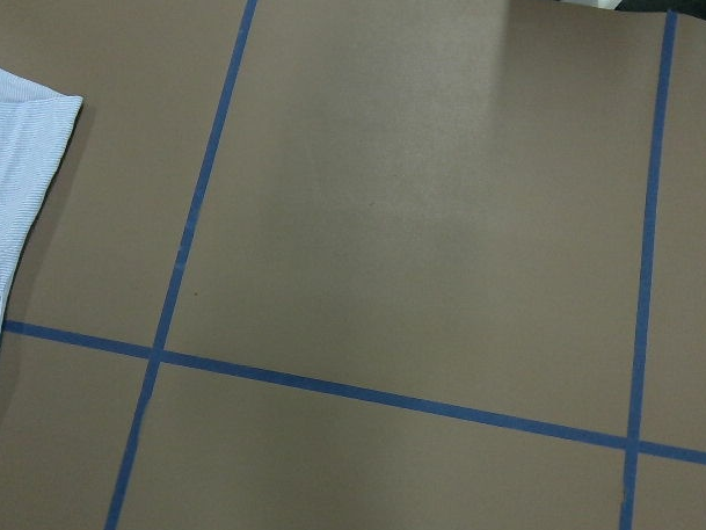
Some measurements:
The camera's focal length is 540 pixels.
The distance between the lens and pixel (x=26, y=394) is 17.7 in.
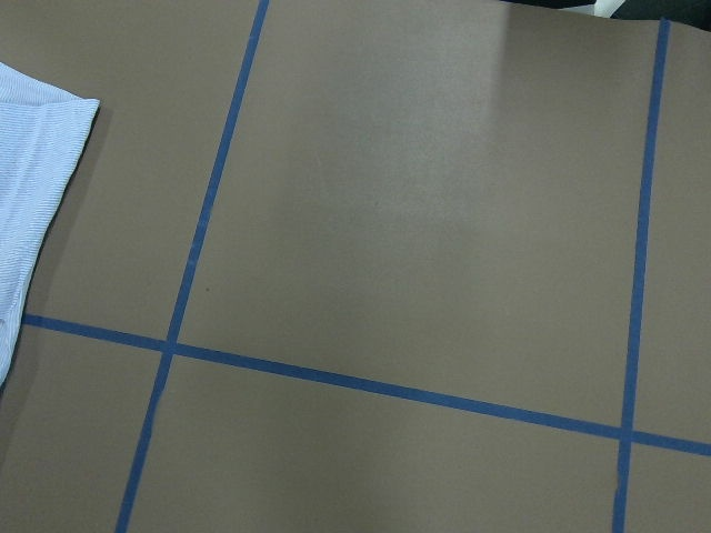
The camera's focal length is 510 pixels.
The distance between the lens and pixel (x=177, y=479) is 17.0 in.
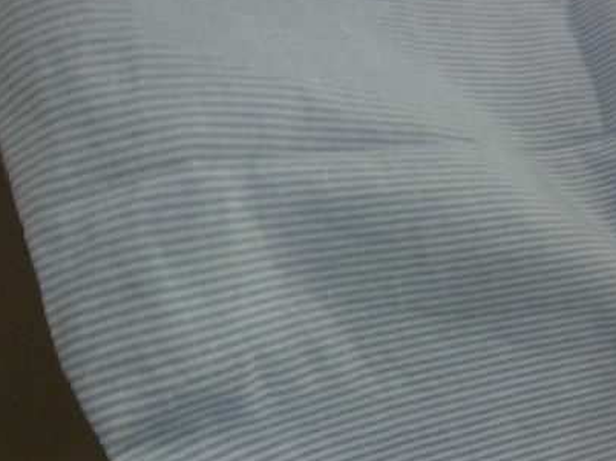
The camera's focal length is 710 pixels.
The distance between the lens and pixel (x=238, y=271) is 7.3 in.
